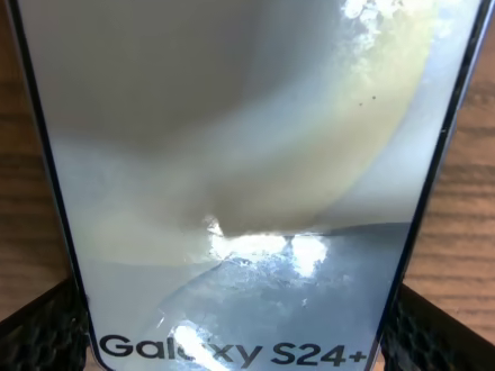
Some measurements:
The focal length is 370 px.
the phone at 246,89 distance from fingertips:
57 mm
